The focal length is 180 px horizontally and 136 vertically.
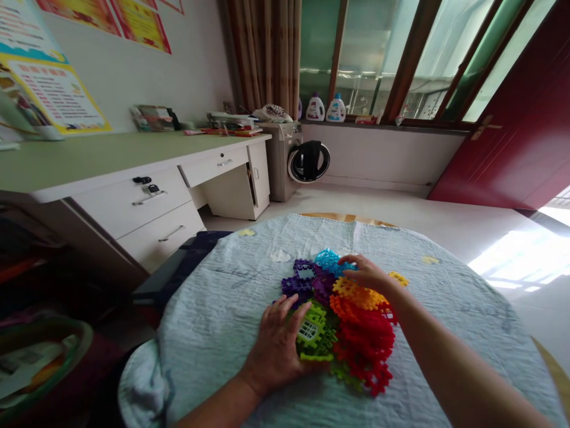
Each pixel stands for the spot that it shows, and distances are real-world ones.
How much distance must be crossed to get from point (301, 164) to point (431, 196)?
1587 mm

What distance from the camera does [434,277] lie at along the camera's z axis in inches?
18.57

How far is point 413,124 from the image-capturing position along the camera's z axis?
1.64 metres

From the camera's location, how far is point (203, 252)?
0.60 m

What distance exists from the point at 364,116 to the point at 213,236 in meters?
2.02

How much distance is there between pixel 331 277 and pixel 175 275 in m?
0.41

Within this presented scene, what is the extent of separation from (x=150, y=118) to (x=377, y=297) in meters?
1.49

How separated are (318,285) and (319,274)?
1.98 inches

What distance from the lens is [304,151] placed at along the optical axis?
1.57 m

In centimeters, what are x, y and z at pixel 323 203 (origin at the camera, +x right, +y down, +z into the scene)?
(40.2, -14.7, 184.5)

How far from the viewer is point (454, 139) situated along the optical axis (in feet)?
5.28

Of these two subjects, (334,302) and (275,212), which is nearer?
(334,302)

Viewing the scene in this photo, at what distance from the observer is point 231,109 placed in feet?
5.84

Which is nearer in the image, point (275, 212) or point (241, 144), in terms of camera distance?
point (241, 144)

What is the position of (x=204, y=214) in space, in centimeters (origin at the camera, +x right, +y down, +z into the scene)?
(-66.6, 0.1, 169.4)

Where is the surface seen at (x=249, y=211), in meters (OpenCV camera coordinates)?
(-0.267, -0.025, 1.498)

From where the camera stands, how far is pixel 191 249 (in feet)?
2.04

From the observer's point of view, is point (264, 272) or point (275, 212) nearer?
point (264, 272)

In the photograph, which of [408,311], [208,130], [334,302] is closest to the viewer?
[408,311]

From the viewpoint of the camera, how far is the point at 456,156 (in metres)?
1.55

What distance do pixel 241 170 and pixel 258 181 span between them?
15.1cm

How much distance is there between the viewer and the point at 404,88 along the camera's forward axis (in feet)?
4.79

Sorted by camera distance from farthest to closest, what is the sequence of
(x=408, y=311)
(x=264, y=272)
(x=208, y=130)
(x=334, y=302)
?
(x=208, y=130), (x=264, y=272), (x=334, y=302), (x=408, y=311)
